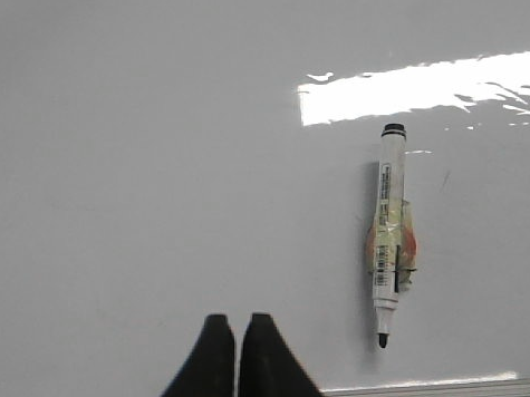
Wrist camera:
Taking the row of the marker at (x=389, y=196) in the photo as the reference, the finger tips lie below it.
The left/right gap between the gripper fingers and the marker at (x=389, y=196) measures 9.4 cm right.
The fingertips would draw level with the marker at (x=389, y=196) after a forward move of 21.2 cm.
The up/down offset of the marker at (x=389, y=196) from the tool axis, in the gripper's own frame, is 4.4 cm down.
